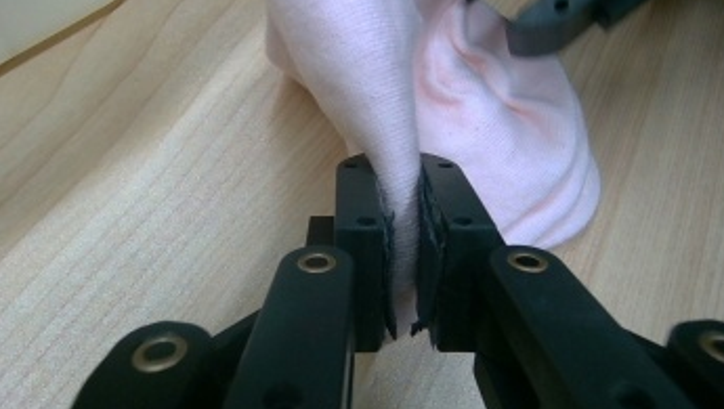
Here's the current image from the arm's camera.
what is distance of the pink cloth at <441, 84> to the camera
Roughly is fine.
It's 11 centimeters away.
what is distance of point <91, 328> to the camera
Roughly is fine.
It's 10 centimeters away.
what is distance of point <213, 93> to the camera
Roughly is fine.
It's 13 centimeters away.
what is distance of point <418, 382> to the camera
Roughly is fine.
It's 10 centimeters away.
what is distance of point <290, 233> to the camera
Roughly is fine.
It's 12 centimeters away.
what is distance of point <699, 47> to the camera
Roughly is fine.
It's 18 centimeters away.
